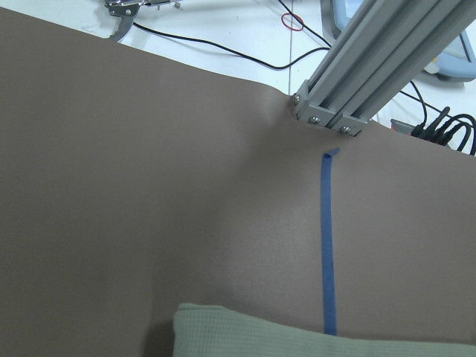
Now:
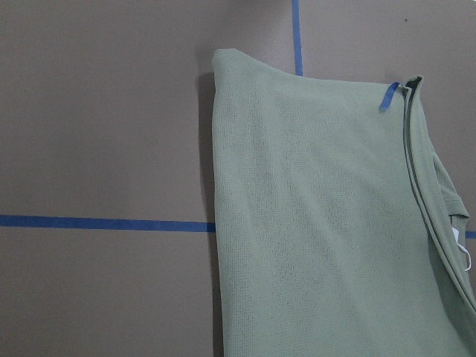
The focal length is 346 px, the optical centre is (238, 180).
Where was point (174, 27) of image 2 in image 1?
[118, 234]
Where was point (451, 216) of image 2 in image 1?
out of view
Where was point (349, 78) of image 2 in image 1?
[415, 333]
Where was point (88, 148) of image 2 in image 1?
out of view
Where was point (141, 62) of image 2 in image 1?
[32, 311]
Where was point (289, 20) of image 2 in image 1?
[318, 223]
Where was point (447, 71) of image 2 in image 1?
out of view
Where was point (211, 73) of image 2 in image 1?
[168, 331]
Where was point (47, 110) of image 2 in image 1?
out of view
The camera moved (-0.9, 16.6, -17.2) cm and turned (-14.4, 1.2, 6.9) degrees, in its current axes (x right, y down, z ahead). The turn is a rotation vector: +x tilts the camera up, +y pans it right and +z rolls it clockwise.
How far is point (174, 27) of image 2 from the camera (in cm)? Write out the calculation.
In image 1: (118, 234)
Lens distortion: small
With the camera's turn undone = (118, 234) rotated by (14.4, -1.2, -6.9) degrees = (113, 161)
Disparity in y = 161 - 27 = 134 px
Pixels from centre = 161 - 180 = -19 px
Depth = (focal length * move down - pixels from centre * move ahead) / disparity = (346 * 16.6 - (-19) * (-17.2)) / 134 = (5743.6 - 326.8) / 134 = 5416.8 / 134 = 40.4 cm
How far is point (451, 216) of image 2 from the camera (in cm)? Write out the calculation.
In image 1: out of view, so can't triangulate
Depth: about 44.4 cm
